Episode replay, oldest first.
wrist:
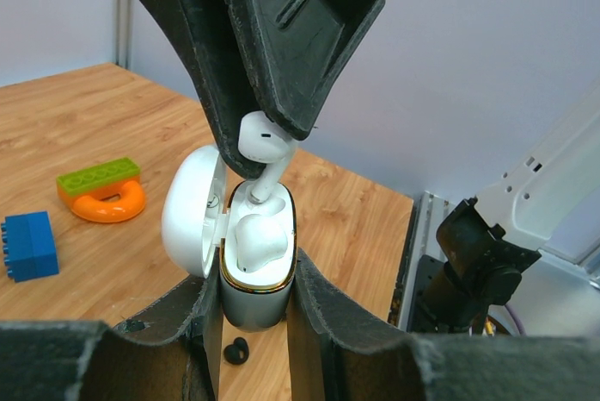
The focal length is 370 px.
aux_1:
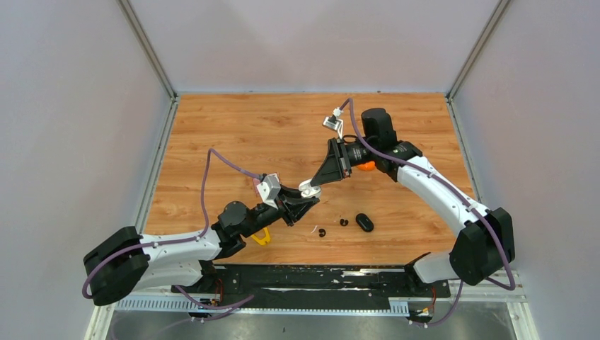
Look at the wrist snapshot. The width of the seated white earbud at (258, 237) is 1.4 centimetres.
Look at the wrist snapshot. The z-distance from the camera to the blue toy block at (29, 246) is 35.2 centimetres.
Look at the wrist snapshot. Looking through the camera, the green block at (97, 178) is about 45.6 centimetres away.
